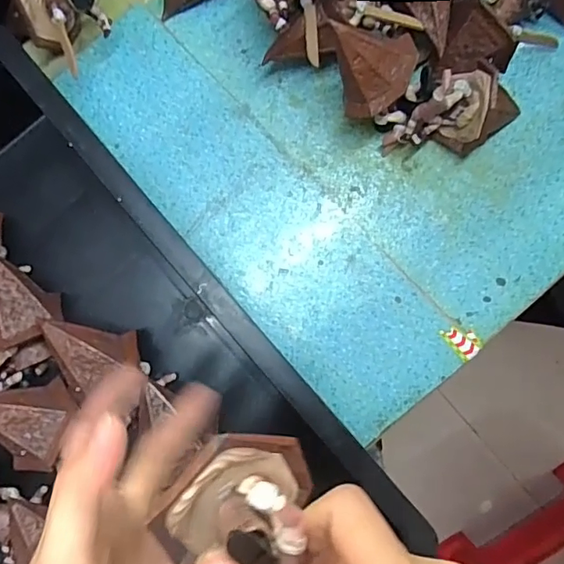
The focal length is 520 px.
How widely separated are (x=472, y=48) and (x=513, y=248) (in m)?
0.159

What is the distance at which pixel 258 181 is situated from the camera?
431mm

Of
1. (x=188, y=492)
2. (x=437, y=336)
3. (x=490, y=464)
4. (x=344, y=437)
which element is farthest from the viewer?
(x=490, y=464)

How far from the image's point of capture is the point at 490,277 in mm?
427

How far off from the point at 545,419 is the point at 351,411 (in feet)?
3.171

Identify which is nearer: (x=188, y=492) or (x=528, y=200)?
(x=188, y=492)

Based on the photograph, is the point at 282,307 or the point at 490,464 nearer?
the point at 282,307

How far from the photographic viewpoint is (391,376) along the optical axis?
1.394 feet

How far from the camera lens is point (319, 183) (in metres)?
0.430

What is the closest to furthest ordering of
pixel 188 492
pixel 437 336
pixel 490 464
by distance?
1. pixel 188 492
2. pixel 437 336
3. pixel 490 464

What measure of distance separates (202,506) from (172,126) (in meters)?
0.316

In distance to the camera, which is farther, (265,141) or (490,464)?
(490,464)

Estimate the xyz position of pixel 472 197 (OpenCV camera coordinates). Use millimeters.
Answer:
(156, -70, 429)

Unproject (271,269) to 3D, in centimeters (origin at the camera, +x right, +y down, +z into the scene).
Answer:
(-0.9, -1.1, 42.9)

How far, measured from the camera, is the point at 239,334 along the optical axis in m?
0.343

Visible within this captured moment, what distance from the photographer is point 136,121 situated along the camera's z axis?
43.3cm

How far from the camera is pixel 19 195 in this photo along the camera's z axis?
0.425m

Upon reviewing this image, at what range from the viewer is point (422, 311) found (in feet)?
1.398

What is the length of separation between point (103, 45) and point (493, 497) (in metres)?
1.118

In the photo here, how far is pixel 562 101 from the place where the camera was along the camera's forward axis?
0.429 meters

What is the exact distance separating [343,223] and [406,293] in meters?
0.077

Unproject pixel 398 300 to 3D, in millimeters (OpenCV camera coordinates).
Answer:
(95, 15, 427)

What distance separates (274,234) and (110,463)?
0.867 feet
